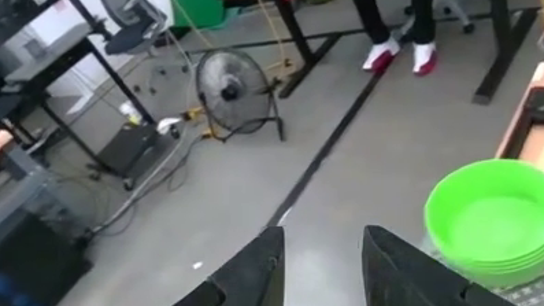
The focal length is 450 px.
The spot at [198, 203] has a depth from the camera of 2.6 meters.
Measured from the camera, the spot at [541, 32] is 2.3 meters away.
Taking depth into account, the spot at [198, 203] and the spot at [313, 121] are 0.8 meters apart.
Looking through the camera, the spot at [45, 142] is about 3.4 meters away.
The spot at [313, 121] is at a depth of 2.7 meters.
Of the spot at [345, 125] and the spot at [363, 67], the more remote from the camera is the spot at [363, 67].
Judging by eye, the spot at [237, 194] is 2.5 meters from the camera.
